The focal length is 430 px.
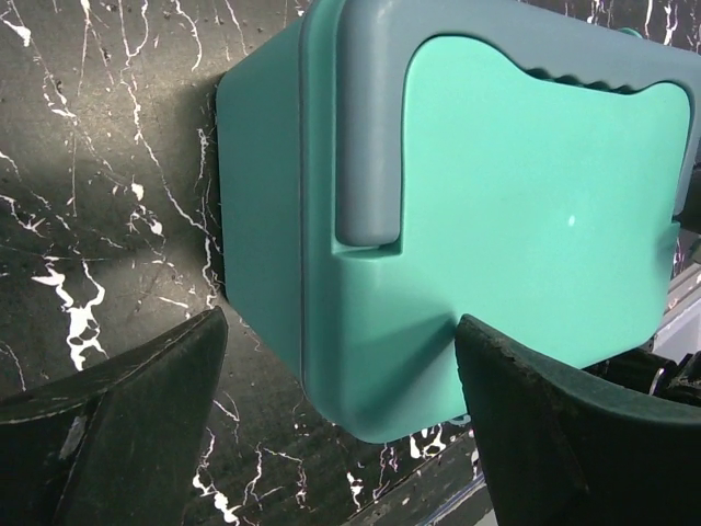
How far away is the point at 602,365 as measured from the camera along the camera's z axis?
50.9 cm

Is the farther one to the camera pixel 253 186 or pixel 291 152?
pixel 253 186

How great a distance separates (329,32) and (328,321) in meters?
0.084

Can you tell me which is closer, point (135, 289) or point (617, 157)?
point (617, 157)

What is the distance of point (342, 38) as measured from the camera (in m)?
0.115

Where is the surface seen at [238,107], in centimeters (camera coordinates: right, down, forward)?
(-4.8, -7.2, 19.6)

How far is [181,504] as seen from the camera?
0.110 metres

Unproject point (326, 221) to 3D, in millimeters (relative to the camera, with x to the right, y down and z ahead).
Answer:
(-5, -13, 130)

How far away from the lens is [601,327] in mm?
202

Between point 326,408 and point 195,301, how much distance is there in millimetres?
144

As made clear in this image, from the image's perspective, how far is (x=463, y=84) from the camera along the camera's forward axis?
0.130 metres

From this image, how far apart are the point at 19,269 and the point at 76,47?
0.111 m

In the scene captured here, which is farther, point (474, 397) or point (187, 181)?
point (187, 181)

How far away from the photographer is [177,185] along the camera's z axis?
9.39 inches

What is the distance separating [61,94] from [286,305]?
154mm

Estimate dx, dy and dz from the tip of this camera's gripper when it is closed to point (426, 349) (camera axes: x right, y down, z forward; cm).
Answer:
(3.0, 0.9, -0.5)

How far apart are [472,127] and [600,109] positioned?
0.071m

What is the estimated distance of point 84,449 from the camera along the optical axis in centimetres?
6.8

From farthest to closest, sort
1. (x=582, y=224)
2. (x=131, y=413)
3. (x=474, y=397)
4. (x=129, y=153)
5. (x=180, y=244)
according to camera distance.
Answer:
(x=180, y=244), (x=129, y=153), (x=582, y=224), (x=474, y=397), (x=131, y=413)

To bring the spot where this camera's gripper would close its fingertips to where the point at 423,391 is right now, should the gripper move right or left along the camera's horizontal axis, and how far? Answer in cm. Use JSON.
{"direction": "right", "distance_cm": 3.0}

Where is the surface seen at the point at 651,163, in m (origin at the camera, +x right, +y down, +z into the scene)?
(0.143, -0.047, 0.196)

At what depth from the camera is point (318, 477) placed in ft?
1.097

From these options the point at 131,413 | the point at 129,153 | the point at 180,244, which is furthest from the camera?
the point at 180,244

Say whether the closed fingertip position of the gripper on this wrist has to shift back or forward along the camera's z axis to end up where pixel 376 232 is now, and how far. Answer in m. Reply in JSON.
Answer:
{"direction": "back", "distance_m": 0.024}

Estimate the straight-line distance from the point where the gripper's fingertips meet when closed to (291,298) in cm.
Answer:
2.1

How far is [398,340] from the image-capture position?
13.7cm
